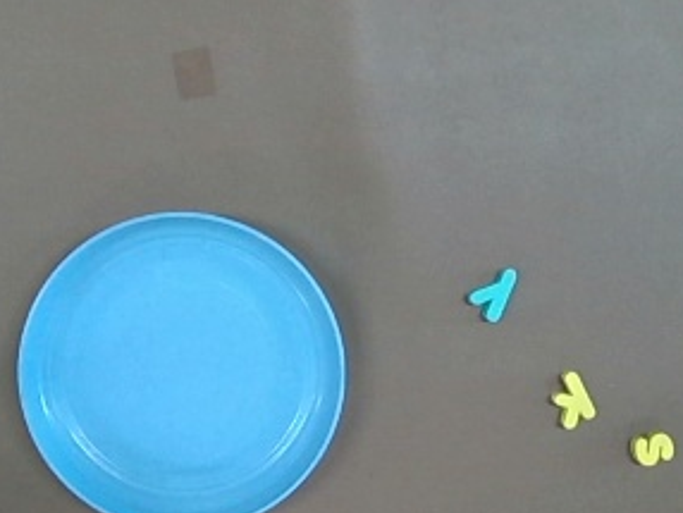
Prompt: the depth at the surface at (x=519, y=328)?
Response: The distance between the lens and the surface at (x=519, y=328) is 23.5 in.

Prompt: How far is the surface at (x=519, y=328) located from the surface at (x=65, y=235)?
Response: Going straight from the surface at (x=519, y=328) to the surface at (x=65, y=235) covers 11.5 in.

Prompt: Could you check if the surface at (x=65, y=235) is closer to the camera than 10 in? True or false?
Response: False.

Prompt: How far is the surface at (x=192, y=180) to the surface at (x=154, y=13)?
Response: Taking depth into account, the surface at (x=192, y=180) and the surface at (x=154, y=13) are 4.1 in apart.

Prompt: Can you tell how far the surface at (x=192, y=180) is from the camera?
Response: The surface at (x=192, y=180) sits 22.4 in from the camera.

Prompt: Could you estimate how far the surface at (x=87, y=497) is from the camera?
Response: The depth of the surface at (x=87, y=497) is 21.8 in.

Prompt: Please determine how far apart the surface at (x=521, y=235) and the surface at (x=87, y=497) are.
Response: distance from the surface at (x=521, y=235) to the surface at (x=87, y=497) is roughly 12.4 in

